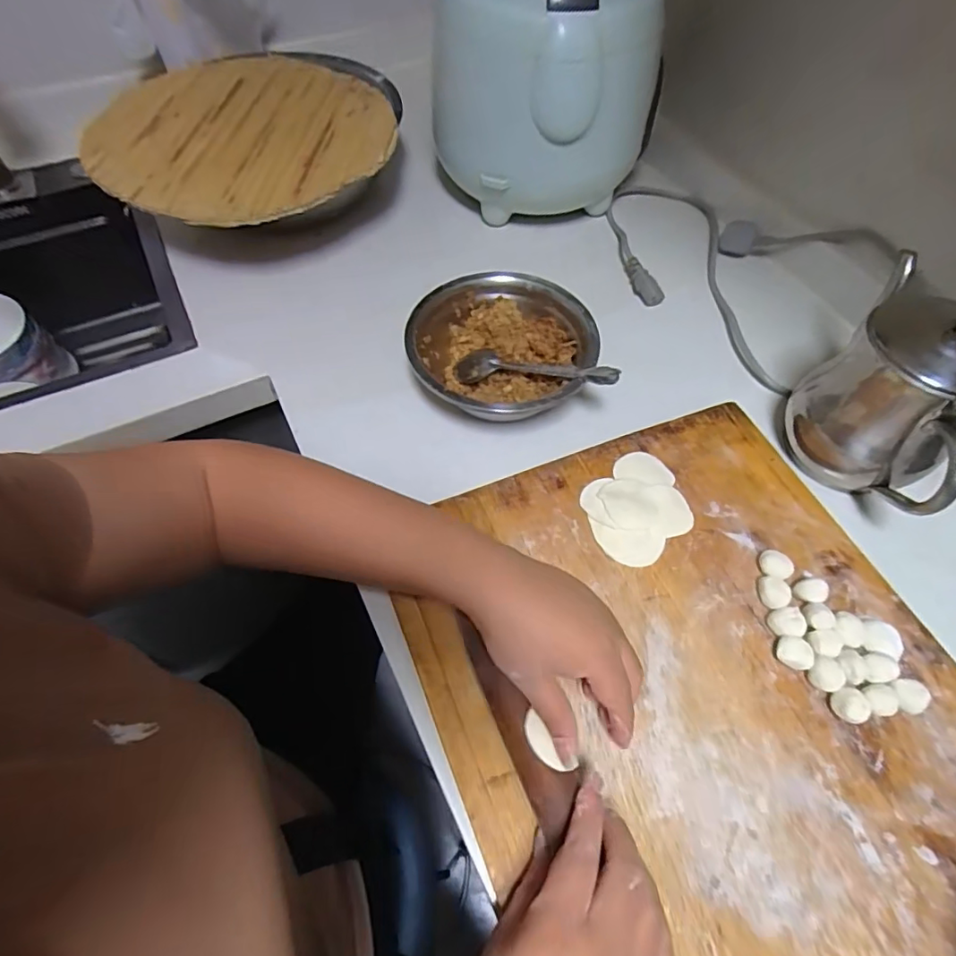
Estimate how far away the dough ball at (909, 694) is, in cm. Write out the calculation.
Opposite edges: (896, 696), (931, 696)
Actual span ≈ 2.3 cm
Apparent span = 931 - 896 = 35 px
Focal length ≈ 530 px
Distance = focal length · actual span / apparent span = 530 · 2.3 / 35 = 34.8 cm
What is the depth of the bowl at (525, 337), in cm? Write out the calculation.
Opposite edges: (412, 370), (619, 370)
Actual span ≈ 19.7 cm
Apparent span = 619 - 412 = 207 px
Distance = focal length · actual span / apparent span = 530 · 19.7 / 207 = 50.4 cm
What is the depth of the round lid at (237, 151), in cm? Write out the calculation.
Opposite edges: (79, 159), (397, 121)
Actual span ≈ 36.0 cm
Apparent span = √((397 - 79)² + (159 - 121)²) = 320 px
Distance = focal length · actual span / apparent span = 530 · 36.0 / 320 = 59.6 cm
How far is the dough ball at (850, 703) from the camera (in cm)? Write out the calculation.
Opposite edges: (828, 705), (870, 705)
Actual span ≈ 2.8 cm
Apparent span = 870 - 828 = 42 px
Distance = focal length · actual span / apparent span = 530 · 2.8 / 42 = 35.3 cm
